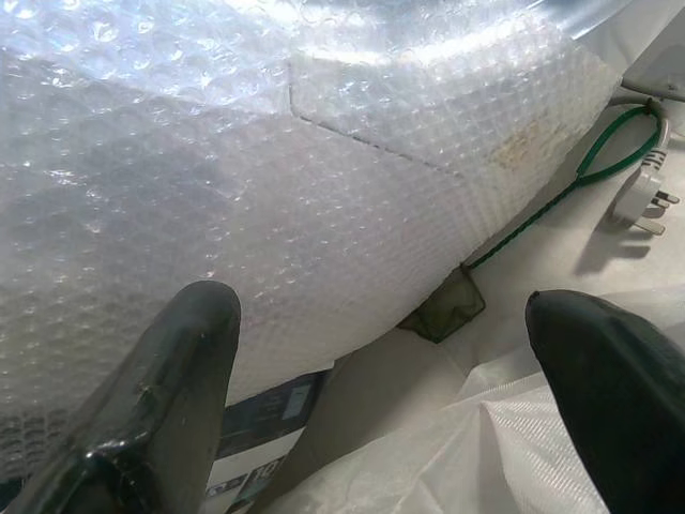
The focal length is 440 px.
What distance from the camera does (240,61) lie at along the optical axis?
0.455 feet

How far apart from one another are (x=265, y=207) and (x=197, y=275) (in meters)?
0.04

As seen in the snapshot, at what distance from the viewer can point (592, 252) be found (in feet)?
1.29

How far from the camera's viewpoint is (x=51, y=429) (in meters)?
0.21

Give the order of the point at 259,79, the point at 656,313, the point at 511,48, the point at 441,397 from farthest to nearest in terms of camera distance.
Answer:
the point at 441,397, the point at 656,313, the point at 511,48, the point at 259,79

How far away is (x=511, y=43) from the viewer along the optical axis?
0.658 feet

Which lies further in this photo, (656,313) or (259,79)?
(656,313)

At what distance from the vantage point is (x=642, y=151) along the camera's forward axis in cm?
36.6

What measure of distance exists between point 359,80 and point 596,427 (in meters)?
0.14

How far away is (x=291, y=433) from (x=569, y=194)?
0.36m

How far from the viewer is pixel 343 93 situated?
0.16m

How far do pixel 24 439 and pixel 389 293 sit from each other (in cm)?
20.7

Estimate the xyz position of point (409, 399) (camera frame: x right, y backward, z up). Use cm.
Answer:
(7.4, -49.3, -16.2)

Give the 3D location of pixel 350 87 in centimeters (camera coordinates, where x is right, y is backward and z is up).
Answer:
(0.3, -16.4, 6.4)

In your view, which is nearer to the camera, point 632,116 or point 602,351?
point 602,351

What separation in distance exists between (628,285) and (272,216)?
333mm

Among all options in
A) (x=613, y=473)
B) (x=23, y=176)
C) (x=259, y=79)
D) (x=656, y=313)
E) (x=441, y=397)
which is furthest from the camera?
(x=441, y=397)

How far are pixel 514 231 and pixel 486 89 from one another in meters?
0.27

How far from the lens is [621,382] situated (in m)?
0.07

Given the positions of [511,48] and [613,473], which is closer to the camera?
[613,473]

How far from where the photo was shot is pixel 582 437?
0.262 ft

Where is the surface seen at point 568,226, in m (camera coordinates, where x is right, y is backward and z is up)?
(0.213, -0.410, 0.029)

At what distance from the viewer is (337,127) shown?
6.67 inches
